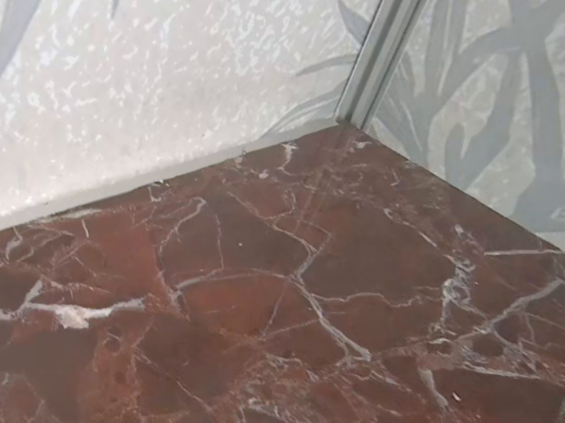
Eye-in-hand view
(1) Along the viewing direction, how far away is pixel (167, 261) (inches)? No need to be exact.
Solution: 16 in or so.
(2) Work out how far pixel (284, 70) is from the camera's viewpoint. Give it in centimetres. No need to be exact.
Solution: Approximately 64 cm.
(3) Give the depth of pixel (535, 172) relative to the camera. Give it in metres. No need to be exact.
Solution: 0.69 m or so.
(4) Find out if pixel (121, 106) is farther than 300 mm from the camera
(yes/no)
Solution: Yes
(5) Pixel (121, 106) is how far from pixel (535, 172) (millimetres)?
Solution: approx 434 mm
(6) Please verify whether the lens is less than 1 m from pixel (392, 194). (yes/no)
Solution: Yes
